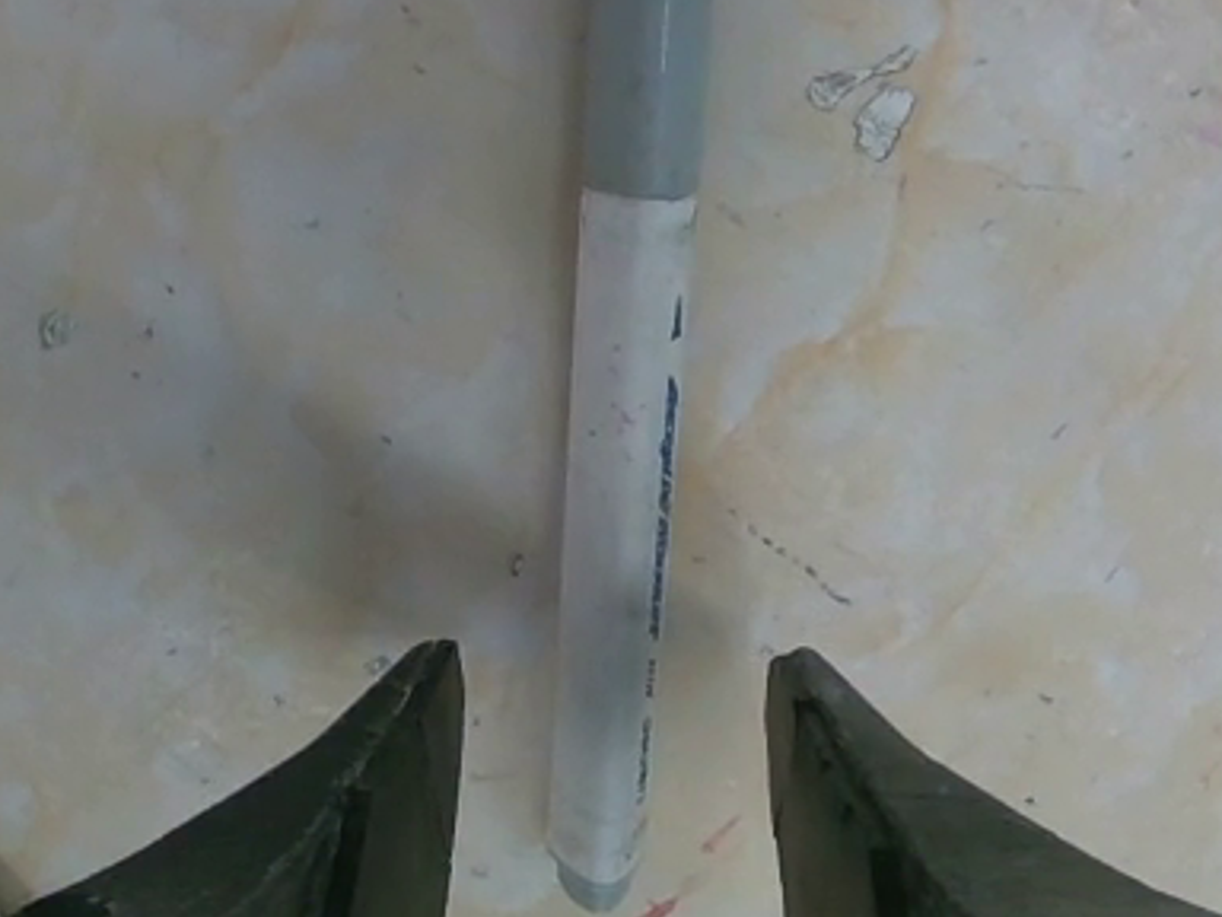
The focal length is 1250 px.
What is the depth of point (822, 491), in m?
0.16
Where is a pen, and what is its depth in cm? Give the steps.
Pixel: (628, 396)
Opposite edges: (570, 388), (681, 394)
Span in pixels = sqrt((681 - 570)^2 + (394 - 388)^2) = 111 px
True span ≈ 1.3 cm
Depth = focal length * true span / span in pixels = 1250 * 1.3 / 111 = 14.6 cm
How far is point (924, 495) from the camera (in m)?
0.16
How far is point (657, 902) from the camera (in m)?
0.18
